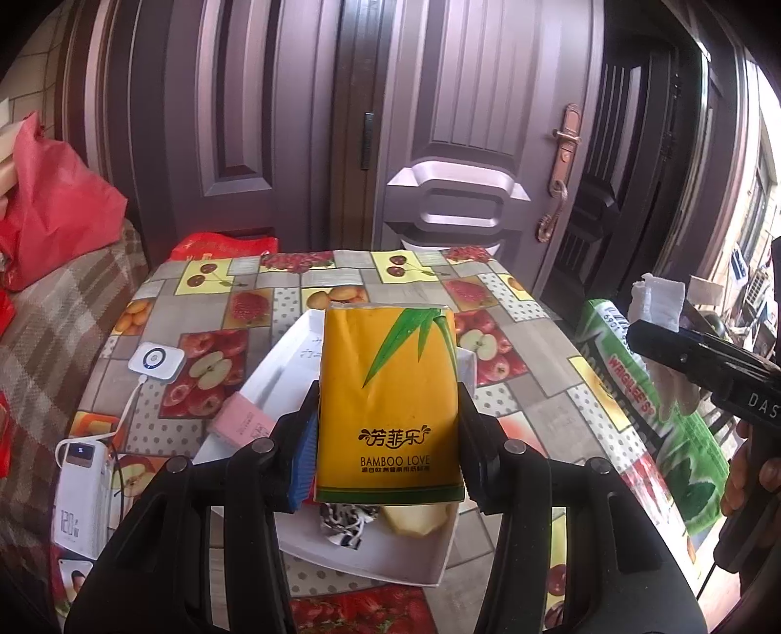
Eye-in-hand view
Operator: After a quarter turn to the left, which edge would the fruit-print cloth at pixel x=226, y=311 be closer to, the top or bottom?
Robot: bottom
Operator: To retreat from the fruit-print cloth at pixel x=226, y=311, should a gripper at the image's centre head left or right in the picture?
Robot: right
